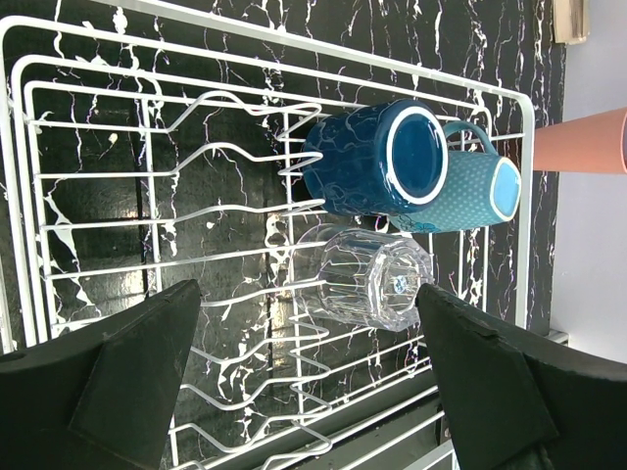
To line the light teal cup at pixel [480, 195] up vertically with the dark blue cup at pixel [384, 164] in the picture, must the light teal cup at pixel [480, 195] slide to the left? yes
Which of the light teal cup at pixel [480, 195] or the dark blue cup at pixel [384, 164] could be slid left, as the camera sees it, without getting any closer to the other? the dark blue cup
